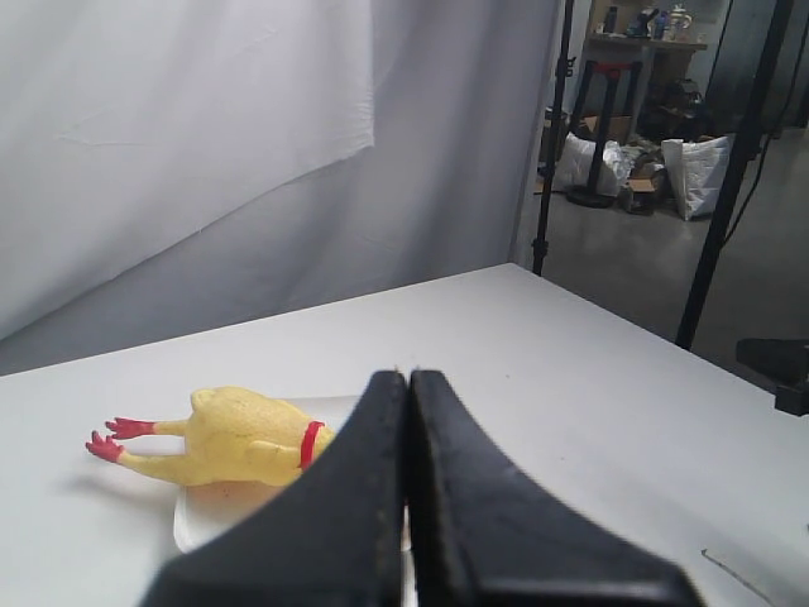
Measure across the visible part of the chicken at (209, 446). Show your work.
Physical size: about 8.1 cm
Edge pixels: (209, 482), (211, 390)
Size in the image = sqrt((211 - 209)^2 + (482 - 390)^2) = 92 px
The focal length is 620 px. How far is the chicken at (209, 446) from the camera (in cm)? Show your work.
Distance from the camera = focal length * physical size / size in the image = 620 * 8.1 / 92 = 54.6 cm
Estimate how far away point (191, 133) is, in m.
0.975
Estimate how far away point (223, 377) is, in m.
0.778
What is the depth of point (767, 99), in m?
1.312
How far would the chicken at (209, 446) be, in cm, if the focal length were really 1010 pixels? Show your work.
Distance from the camera = focal length * physical size / size in the image = 1010 * 8.1 / 92 = 88.9 cm
